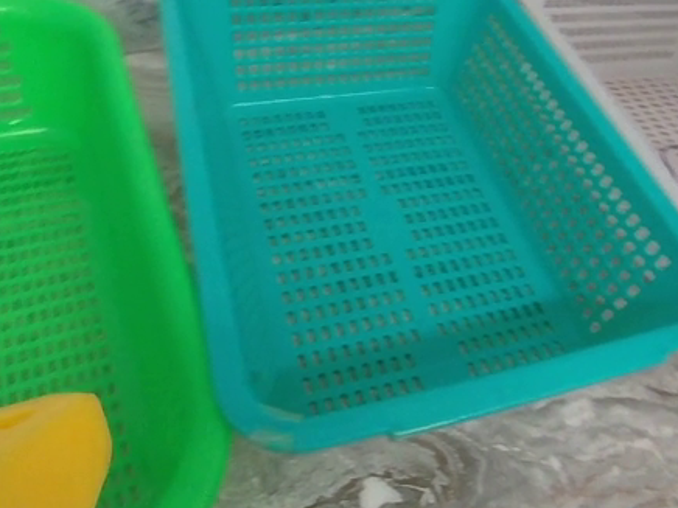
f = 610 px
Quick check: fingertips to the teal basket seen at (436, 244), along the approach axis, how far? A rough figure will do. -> Roughly 31 cm
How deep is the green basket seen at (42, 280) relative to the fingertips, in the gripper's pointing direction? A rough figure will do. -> Roughly 24 cm
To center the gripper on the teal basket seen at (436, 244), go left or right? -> Right
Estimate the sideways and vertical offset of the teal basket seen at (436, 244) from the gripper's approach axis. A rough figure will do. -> Right: 2 cm, then down: 14 cm
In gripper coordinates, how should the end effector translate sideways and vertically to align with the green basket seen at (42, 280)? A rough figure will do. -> Left: 22 cm, then down: 13 cm
